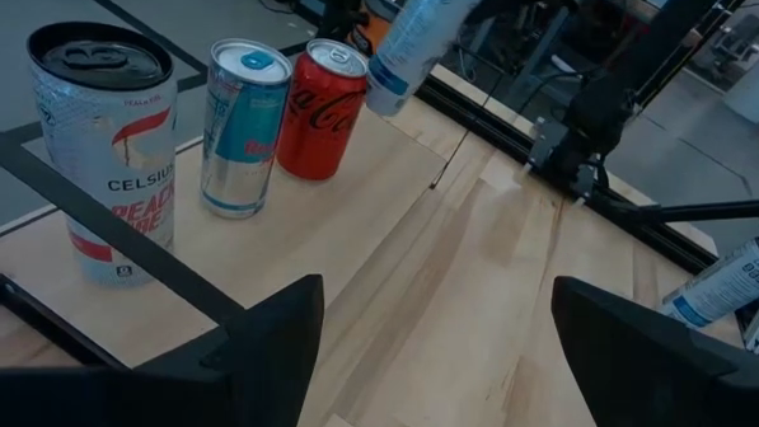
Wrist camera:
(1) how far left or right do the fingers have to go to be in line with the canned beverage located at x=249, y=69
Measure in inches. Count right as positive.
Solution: -4.6
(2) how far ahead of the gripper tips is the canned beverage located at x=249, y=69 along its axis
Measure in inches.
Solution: 7.5
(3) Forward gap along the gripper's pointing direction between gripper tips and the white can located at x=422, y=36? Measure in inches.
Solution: 12.4
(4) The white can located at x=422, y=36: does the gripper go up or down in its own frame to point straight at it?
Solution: up
